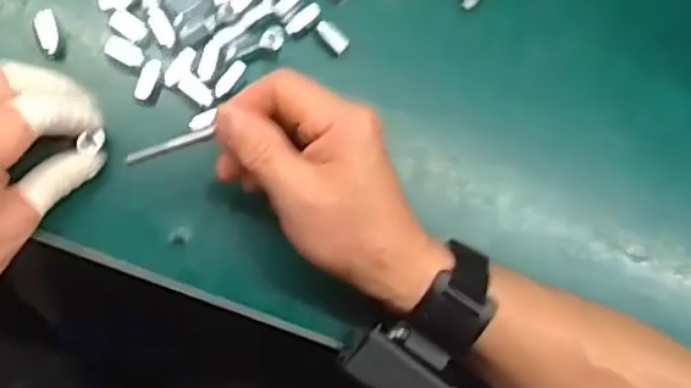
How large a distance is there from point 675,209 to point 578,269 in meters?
0.08

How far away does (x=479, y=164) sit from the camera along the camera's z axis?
0.45 m

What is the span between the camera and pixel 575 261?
44.9cm

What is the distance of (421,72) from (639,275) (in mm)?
185

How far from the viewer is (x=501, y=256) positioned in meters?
0.44

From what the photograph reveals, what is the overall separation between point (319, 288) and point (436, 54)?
16.1cm

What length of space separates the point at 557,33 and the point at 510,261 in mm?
148

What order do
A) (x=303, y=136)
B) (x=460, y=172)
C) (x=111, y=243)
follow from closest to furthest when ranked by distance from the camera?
(x=303, y=136) < (x=111, y=243) < (x=460, y=172)

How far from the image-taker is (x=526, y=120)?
0.46 m

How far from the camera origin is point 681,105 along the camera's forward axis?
474 mm

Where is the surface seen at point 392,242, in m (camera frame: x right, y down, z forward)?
(0.024, 0.024, 0.368)

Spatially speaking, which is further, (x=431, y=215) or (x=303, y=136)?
(x=431, y=215)

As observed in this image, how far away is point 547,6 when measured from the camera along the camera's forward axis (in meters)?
0.47

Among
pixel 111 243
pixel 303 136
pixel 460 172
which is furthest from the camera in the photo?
pixel 460 172

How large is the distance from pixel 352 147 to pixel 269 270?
103 millimetres

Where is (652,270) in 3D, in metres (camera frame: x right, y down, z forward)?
(0.193, 0.048, 0.461)

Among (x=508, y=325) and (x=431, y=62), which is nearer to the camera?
(x=508, y=325)

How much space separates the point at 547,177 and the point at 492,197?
0.120 ft

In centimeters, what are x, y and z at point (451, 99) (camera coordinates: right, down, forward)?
(6.5, -5.9, 45.3)

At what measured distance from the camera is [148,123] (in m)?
0.42

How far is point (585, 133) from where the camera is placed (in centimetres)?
45.6

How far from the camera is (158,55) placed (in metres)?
0.42
